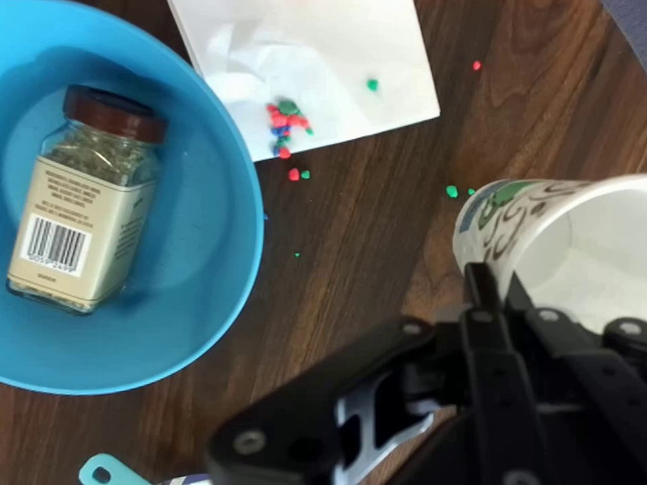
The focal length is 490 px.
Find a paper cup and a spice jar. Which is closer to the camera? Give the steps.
Paper cup: at (625, 246), depth: about 20.6 cm
Spice jar: at (98, 164), depth: about 23.2 cm
Compare the depths: 20.6 < 23.2
Answer: paper cup
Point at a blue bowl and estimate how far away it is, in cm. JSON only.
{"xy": [40, 44], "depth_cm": 22.2}
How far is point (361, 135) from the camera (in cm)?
28.1
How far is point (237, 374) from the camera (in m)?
0.317
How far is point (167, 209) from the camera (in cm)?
28.0
